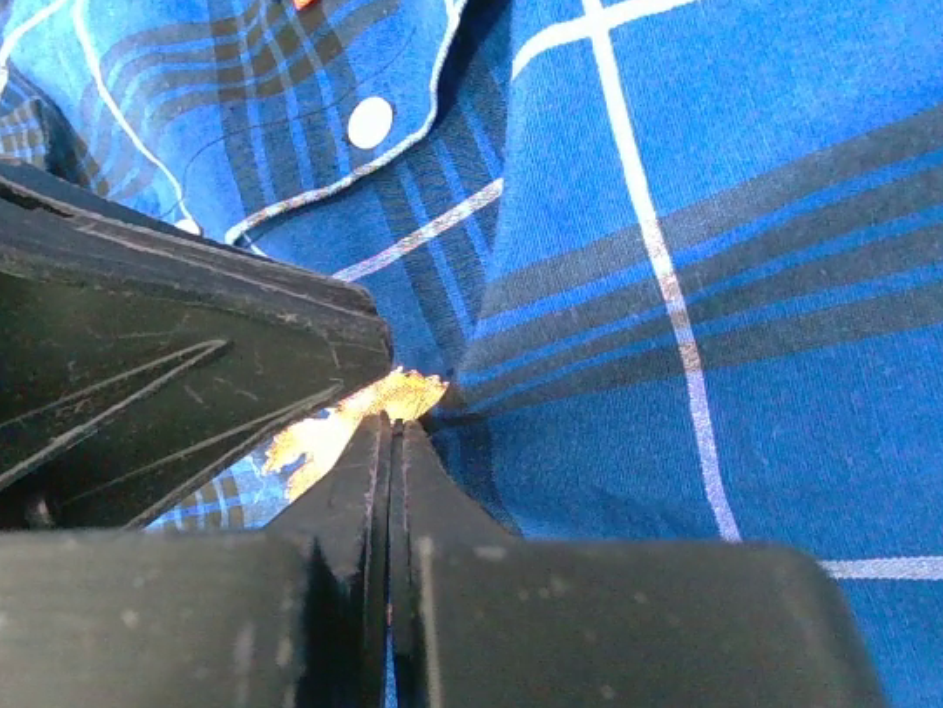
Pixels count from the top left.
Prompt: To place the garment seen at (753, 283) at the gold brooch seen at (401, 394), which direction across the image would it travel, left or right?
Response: Left

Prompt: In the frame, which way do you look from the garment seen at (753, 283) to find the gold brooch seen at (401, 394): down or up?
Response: Down

